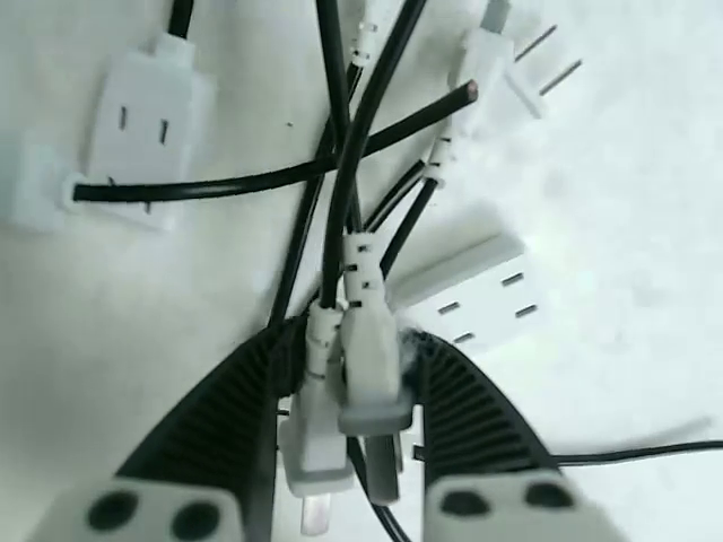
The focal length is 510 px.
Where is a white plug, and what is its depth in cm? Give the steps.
Location: (36, 180)
Edges: (41, 143), (41, 232)
Apparent span = 232 - 143 = 89 px
True span ≈ 3.0 cm
Distance from the camera = focal length * true span / apparent span = 510 * 3.0 / 89 = 17.2 cm
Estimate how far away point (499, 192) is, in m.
0.173
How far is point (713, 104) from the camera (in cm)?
16.3
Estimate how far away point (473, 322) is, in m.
0.180
